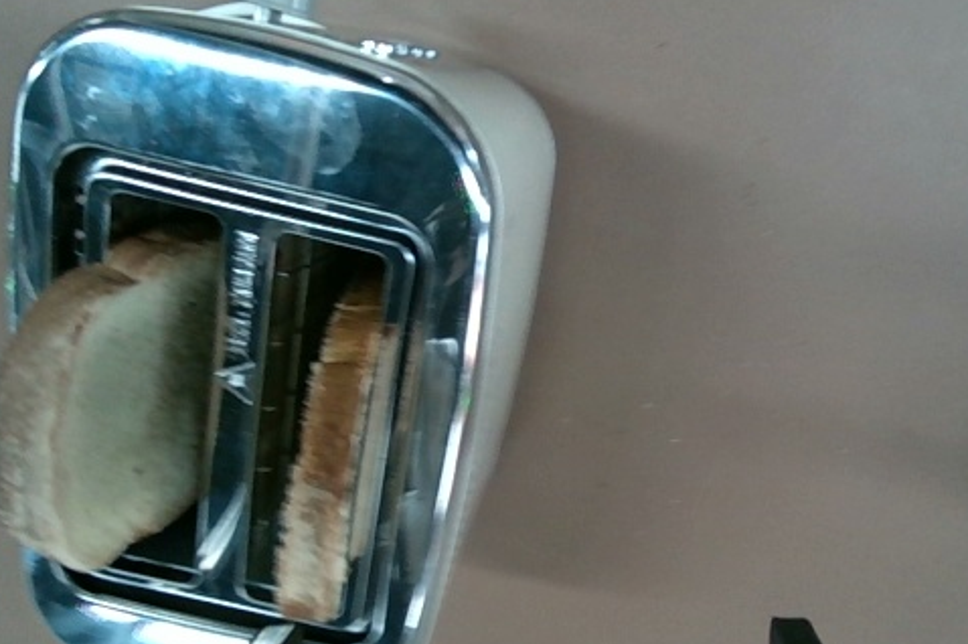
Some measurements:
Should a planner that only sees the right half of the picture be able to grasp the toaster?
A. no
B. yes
A
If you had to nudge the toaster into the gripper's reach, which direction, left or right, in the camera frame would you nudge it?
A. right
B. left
A
